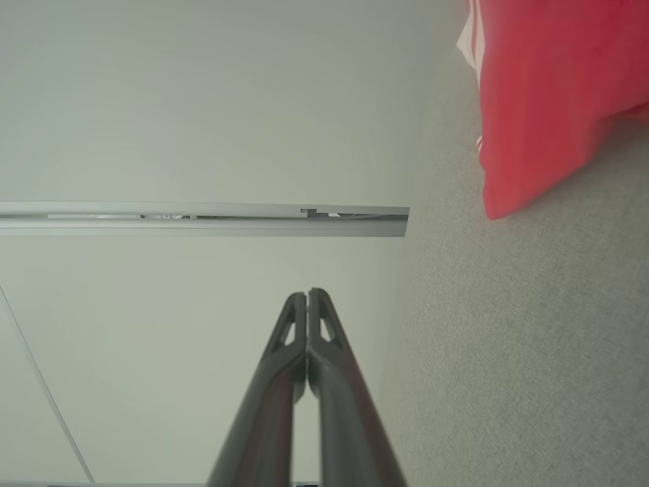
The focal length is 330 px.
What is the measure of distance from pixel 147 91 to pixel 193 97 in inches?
3.47

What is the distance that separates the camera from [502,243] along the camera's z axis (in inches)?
9.00

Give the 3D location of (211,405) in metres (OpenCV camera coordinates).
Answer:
(-0.319, 0.458, 0.890)

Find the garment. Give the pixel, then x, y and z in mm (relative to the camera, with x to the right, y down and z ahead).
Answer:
[549,88], at (107, -73, 168)

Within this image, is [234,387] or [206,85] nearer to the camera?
[206,85]

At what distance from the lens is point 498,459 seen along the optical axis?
205mm

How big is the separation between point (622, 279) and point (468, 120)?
0.194 metres

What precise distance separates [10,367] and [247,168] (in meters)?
0.838

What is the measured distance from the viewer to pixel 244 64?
2.089 ft

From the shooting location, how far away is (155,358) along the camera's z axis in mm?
829

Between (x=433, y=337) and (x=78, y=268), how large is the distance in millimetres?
804

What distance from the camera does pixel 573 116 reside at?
15.7 centimetres

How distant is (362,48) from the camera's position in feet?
2.101

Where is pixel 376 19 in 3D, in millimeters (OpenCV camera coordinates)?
(91, -398, 625)

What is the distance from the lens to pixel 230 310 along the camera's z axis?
31.60 inches

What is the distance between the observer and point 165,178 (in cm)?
69.5

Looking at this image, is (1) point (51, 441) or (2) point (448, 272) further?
(1) point (51, 441)

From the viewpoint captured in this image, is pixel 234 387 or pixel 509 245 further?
pixel 234 387
